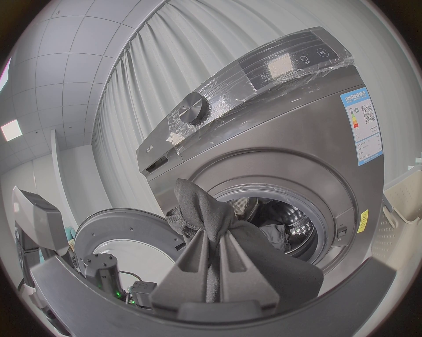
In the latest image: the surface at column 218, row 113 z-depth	18 cm
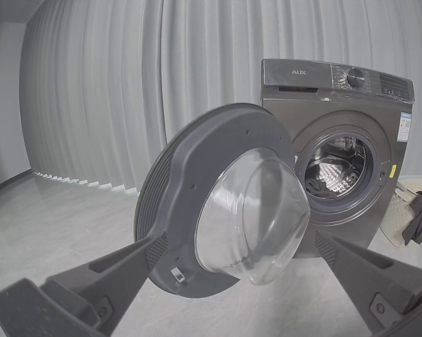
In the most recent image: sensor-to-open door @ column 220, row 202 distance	25 cm
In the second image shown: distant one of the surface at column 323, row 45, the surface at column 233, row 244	the surface at column 323, row 45
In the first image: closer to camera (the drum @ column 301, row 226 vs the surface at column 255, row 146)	the surface at column 255, row 146
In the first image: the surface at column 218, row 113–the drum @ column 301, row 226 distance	61 cm
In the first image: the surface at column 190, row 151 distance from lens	24 cm
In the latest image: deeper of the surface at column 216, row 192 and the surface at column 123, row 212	the surface at column 123, row 212
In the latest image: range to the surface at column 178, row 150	21 cm
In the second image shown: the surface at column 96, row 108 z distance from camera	119 cm
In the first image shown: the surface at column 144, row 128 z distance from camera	104 cm
